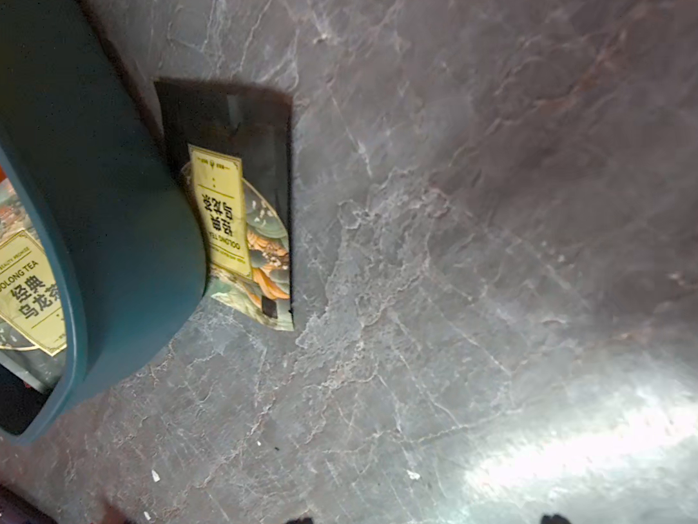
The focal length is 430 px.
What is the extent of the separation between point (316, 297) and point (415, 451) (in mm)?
72

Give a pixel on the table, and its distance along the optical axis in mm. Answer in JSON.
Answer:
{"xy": [679, 187], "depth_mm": 101}

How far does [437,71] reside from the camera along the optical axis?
0.14m

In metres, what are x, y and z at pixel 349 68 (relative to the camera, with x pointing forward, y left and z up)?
(0.155, -0.002, 0.061)

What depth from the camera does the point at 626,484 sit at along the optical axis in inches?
4.79

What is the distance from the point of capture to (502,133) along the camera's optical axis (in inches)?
4.99

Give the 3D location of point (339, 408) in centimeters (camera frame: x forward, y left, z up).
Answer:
(19.3, 0.3, -6.1)

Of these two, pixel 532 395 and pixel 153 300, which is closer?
pixel 532 395

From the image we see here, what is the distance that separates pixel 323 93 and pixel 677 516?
174 millimetres

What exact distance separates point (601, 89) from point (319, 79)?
0.10m

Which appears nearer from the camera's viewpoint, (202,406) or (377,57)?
(377,57)

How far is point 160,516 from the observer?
0.33 m

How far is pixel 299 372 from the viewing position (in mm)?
204

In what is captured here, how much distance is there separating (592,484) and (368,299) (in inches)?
3.93

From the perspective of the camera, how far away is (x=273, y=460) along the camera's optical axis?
231 millimetres

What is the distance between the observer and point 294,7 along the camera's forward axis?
0.16 metres

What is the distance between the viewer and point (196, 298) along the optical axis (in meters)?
0.22
